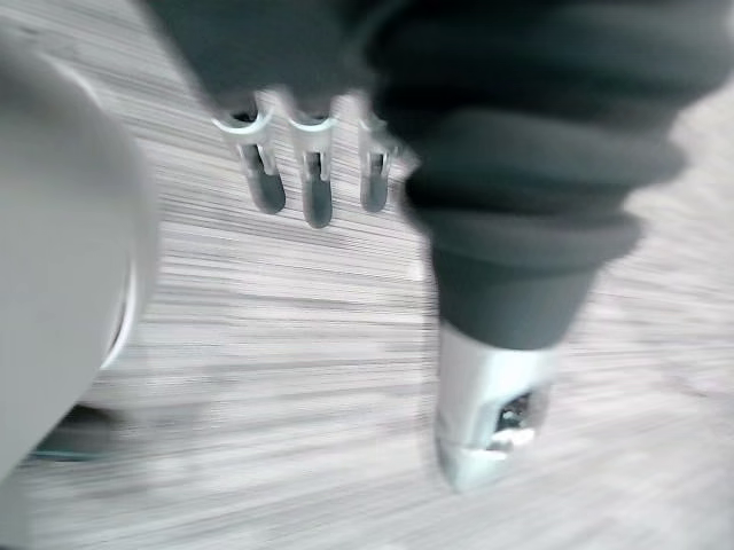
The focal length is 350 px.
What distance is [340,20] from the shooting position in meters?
0.052

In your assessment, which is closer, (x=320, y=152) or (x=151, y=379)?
(x=320, y=152)

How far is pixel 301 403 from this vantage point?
0.635m

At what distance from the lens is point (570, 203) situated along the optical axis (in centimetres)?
5.7

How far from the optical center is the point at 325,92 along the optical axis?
65mm

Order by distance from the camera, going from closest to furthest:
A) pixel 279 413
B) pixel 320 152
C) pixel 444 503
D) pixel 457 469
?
pixel 457 469 → pixel 320 152 → pixel 279 413 → pixel 444 503

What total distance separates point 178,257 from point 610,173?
0.580 meters

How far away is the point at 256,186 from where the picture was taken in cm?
15.5

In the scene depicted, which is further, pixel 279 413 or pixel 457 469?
pixel 279 413

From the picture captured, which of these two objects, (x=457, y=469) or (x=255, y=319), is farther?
(x=255, y=319)

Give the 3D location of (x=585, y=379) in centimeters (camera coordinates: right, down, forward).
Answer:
(68.1, 31.5, 111.6)

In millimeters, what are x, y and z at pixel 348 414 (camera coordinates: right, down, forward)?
(-53, 260, 682)

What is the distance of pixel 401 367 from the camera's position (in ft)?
2.425

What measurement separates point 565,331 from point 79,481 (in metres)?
0.652

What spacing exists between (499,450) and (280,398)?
0.584m

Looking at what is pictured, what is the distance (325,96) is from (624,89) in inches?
1.92

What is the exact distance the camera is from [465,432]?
0.293 feet

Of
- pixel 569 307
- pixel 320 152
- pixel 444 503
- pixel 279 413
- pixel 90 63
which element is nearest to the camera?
pixel 569 307

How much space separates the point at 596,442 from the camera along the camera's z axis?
3.798ft

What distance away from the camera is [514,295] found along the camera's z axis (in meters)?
0.067

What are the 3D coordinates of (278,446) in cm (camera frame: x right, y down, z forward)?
(-17.3, 29.2, 61.6)

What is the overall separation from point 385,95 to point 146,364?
58.5 cm

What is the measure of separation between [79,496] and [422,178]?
2.170ft
